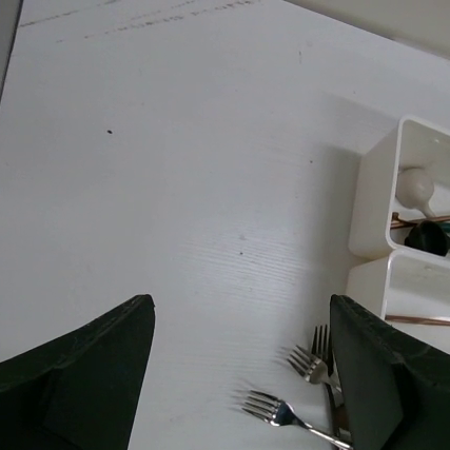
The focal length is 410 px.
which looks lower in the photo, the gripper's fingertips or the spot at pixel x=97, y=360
the spot at pixel x=97, y=360
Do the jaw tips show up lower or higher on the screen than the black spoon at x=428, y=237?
lower
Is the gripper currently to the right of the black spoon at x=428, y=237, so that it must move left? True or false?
false
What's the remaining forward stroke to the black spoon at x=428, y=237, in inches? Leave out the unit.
9.4
